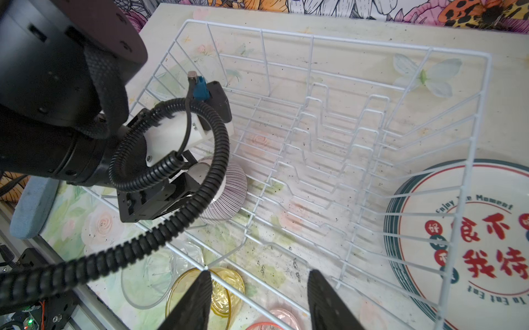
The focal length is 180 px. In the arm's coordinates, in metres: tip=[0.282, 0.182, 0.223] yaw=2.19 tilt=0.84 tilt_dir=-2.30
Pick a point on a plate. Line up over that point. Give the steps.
Plate: pixel (478, 283)
Where the gripper would land: (291, 256)
Error right in the image ~ 0.211 m
Error up in the image ~ -0.024 m
Image right, in the arm's axes = (cos(yaw), sin(yaw)) = (cos(2.19), sin(2.19)) = (-0.580, 0.814)
Image up, in the arm's axes = (-sin(yaw), cos(yaw)) = (-0.814, -0.580)
Move = error right * image right + error up * image up = 0.211 * (-0.580, 0.814) + (-0.024) * (-0.814, -0.580) = (-0.103, 0.186) m
Target = tip + move = (0.282, 0.182) + (-0.103, 0.186) = (0.179, 0.368) m
Length of the move = sqrt((-0.103)**2 + 0.186**2) = 0.213 m
Lined up before moving (within 0.02 m)? 0.213 >= 0.02, so no
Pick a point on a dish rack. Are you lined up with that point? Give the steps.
Dish rack: pixel (337, 133)
Where the gripper would land: (291, 256)
Error right in the image ~ 0.095 m
Error up in the image ~ 0.192 m
Image right, in the arm's axes = (cos(yaw), sin(yaw)) = (cos(2.19), sin(2.19)) = (-0.580, 0.814)
Image up, in the arm's axes = (-sin(yaw), cos(yaw)) = (-0.814, -0.580)
Move = error right * image right + error up * image up = 0.095 * (-0.580, 0.814) + 0.192 * (-0.814, -0.580) = (-0.211, -0.034) m
Target = tip + move = (0.282, 0.182) + (-0.211, -0.034) = (0.071, 0.148) m
Length of the move = sqrt((-0.211)**2 + (-0.034)**2) = 0.214 m
Lined up (within 0.02 m)? 0.214 >= 0.02, so no
